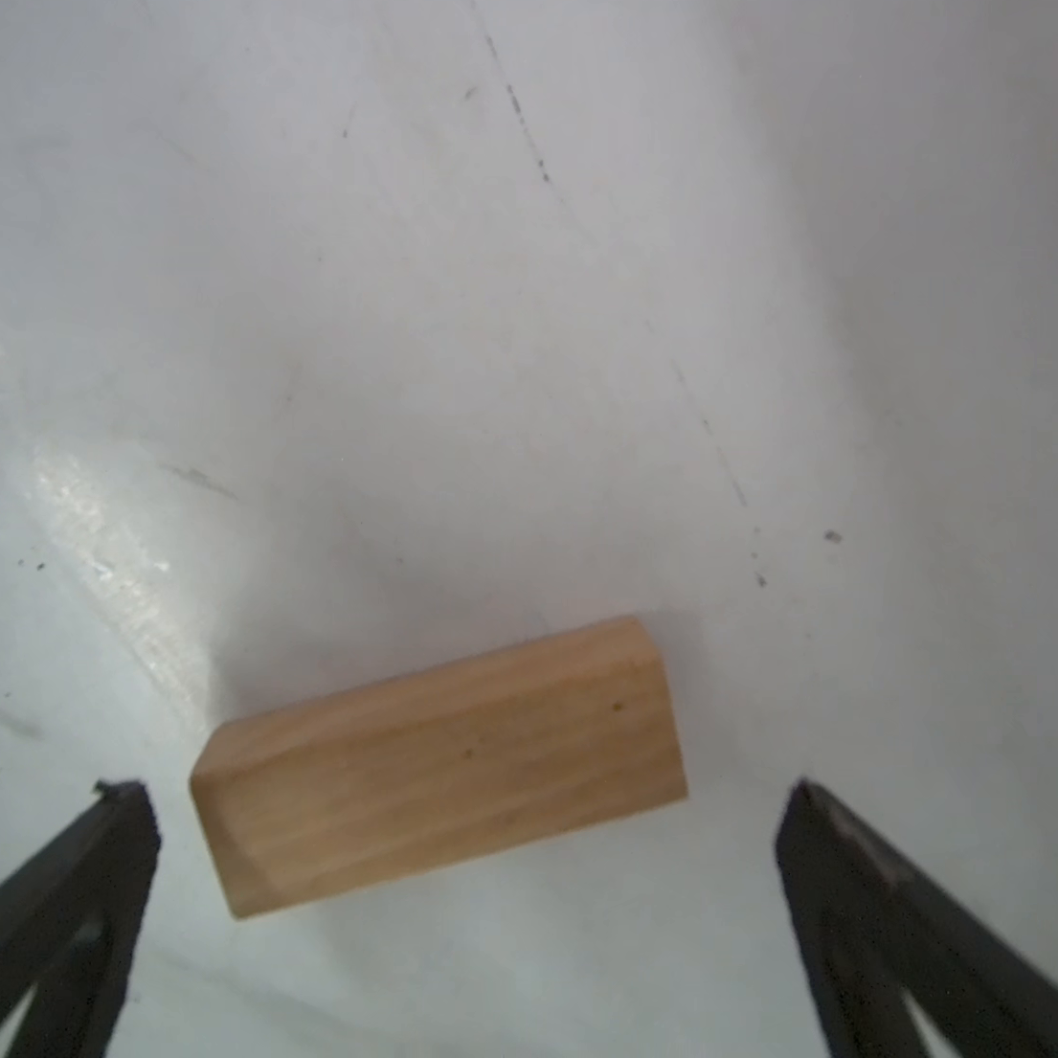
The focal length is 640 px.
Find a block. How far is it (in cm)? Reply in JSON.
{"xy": [462, 760], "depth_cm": 10.0}
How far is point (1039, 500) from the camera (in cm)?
11.1
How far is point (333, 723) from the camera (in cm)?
10.4
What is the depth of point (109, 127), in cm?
9.5
